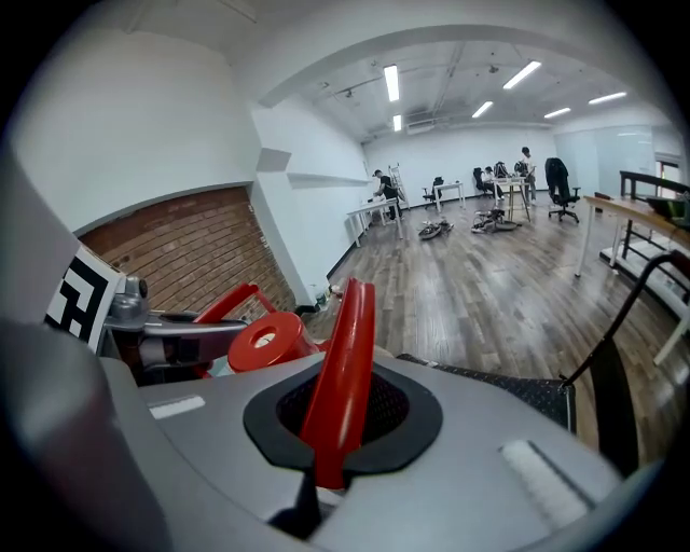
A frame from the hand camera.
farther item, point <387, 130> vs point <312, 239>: point <387, 130>
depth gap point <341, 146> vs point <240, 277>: 7.1 ft
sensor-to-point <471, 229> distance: 7.6 ft
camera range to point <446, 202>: 17.5 ft
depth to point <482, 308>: 3.3 ft
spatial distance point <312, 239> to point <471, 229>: 8.5 ft
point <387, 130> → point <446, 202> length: 11.0 ft
